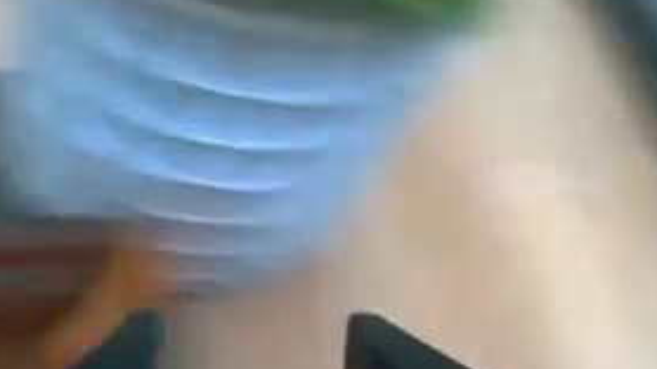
- point column 116, row 365 distance from viewpoint: 84 millimeters
- depth of point column 209, row 360: 249 millimeters
- farther one between point column 542, row 36 and point column 613, row 334: point column 542, row 36
